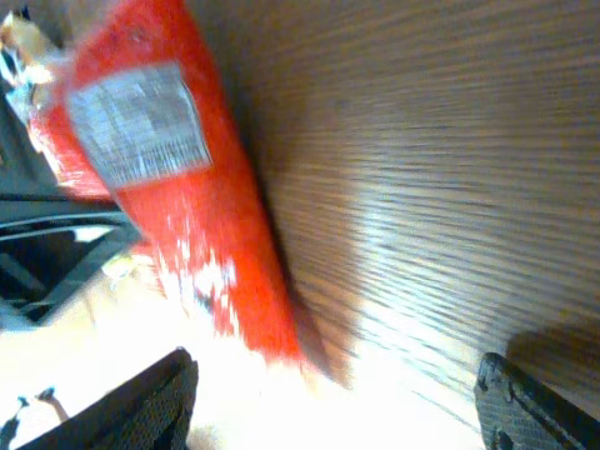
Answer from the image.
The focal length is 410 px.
<question>What distance separates the spot at pixel (265, 315) from the camera? (in cm) Tell me briefly.</question>
<answer>Looks like 15.5 centimeters.</answer>
<question>For this image, determine the depth of the spot at pixel (474, 251). (in cm) Tell me briefly.</question>
<answer>8.9 centimeters or so.</answer>
<question>which one is more distant the spot at pixel (323, 196) or the spot at pixel (580, 359)
Tell me briefly.</question>
<answer>The spot at pixel (323, 196), I'd say.</answer>
<question>Compute the depth of the spot at pixel (35, 360) in camera coordinates. (in cm) Tell me briefly.</question>
<answer>Around 94.9 centimeters.</answer>
<question>Which one is closer up, the spot at pixel (291, 348) or the spot at pixel (124, 101)? Tell me briefly.</question>
<answer>The nearer one is the spot at pixel (124, 101).</answer>
<question>What is the true 3D distance from the spot at pixel (323, 196) to the spot at pixel (265, 315)? (in cm) Tell me briefly.</question>
<answer>The distance is about 5.5 centimeters.</answer>
<question>Please determine how far apart the spot at pixel (291, 348) and the spot at pixel (124, 101) are. (in cm) Tell me briefly.</question>
<answer>I get 10.7 centimeters.</answer>
